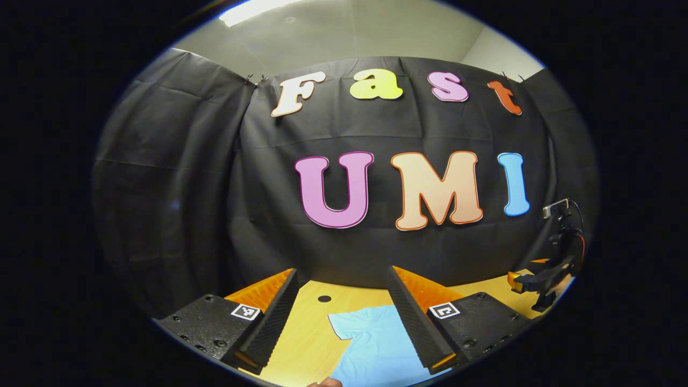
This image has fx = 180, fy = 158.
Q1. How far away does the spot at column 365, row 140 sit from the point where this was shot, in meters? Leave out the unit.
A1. 0.611

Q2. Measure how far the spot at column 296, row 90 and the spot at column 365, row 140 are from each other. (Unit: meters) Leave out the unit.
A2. 0.541

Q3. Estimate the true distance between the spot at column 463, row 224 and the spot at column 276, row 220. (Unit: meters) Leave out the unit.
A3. 0.755

